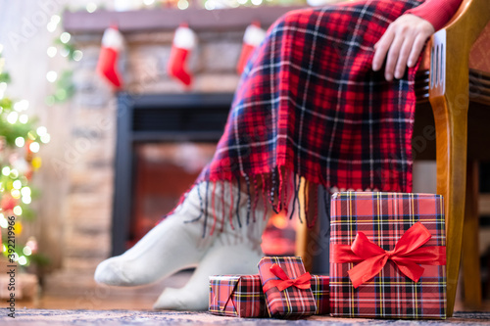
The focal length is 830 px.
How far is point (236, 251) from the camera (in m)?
1.70
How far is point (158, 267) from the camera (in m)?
1.66
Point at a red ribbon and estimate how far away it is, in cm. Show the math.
Position in the image: (397, 256)
Edge pixels: (332, 261), (445, 250)
Size in the image = sqrt((445 - 332)^2 + (261 - 250)^2) = 114 px
True size ≈ 20.8 cm
Distance = focal length * true size / size in the image = 830 * 20.8 / 114 = 151.4 cm
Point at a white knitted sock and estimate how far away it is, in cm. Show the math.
Position in the image: (189, 243)
Edge pixels: (97, 280), (262, 213)
Size in the image = sqrt((262 - 97)^2 + (280 - 213)^2) = 178 px
True size ≈ 36.2 cm
Distance = focal length * true size / size in the image = 830 * 36.2 / 178 = 168.8 cm
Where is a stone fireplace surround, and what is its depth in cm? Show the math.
Position in the image: (101, 118)
Edge pixels: (45, 292), (186, 10)
Size in the image = sqrt((186 - 45)^2 + (292 - 10)^2) = 315 px
True size ≈ 114.4 cm
Distance = focal length * true size / size in the image = 830 * 114.4 / 315 = 301.4 cm
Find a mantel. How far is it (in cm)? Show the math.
Position in the image: (172, 20)
Edge pixels: (63, 23), (302, 6)
Size in the image = sqrt((302 - 63)^2 + (23 - 6)^2) = 240 px
True size ≈ 85.4 cm
Distance = focal length * true size / size in the image = 830 * 85.4 / 240 = 295.3 cm
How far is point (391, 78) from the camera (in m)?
1.68
